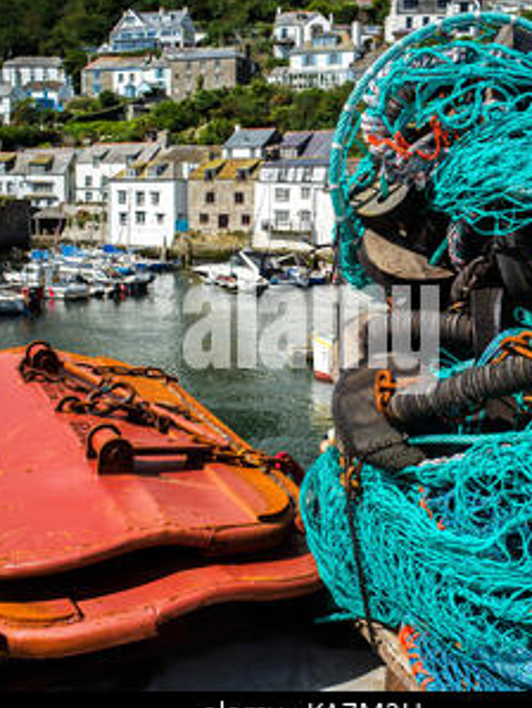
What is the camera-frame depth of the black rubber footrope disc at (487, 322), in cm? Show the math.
Edges: (480, 289), (480, 355)
Physical size parallel to the image plane ≈ 26.6 cm
Apparent size = 355 - 289 = 66 px
Focal length ≈ 780 px
Depth = focal length · physical size / apparent size = 780 · 26.6 / 66 = 314.4 cm
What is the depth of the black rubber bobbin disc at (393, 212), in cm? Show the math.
Edges: (354, 209), (423, 209)
Physical size parallel to the image plane ≈ 29.8 cm
Apparent size = 423 - 354 = 69 px
Depth = focal length · physical size / apparent size = 780 · 29.8 / 69 = 336.9 cm
